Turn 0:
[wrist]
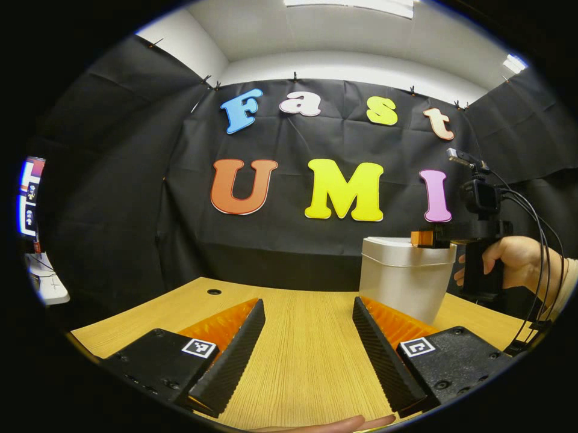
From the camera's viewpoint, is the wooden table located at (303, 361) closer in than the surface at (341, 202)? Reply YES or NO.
YES
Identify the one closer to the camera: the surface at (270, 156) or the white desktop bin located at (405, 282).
the white desktop bin located at (405, 282)
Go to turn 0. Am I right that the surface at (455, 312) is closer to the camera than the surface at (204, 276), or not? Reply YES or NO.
YES
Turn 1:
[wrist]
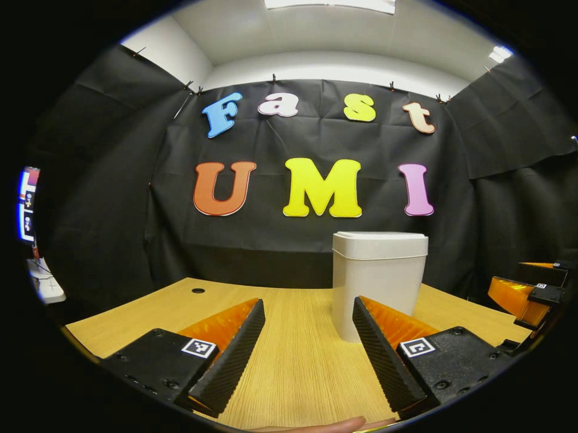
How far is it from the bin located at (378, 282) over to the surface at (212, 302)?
50.2cm
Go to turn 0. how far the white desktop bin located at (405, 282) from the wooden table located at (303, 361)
26.4cm
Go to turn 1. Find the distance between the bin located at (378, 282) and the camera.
30.1cm
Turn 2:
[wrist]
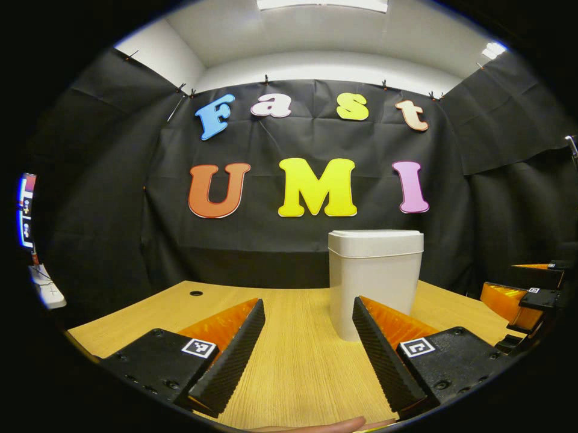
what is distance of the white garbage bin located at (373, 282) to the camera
30.4cm
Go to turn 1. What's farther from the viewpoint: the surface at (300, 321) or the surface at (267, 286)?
the surface at (267, 286)
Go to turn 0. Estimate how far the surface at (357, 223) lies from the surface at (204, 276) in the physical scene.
71.7cm
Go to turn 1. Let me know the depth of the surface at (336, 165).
82.9cm
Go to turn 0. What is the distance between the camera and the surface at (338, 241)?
75.2cm
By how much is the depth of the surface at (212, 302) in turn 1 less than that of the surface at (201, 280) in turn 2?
21.9cm
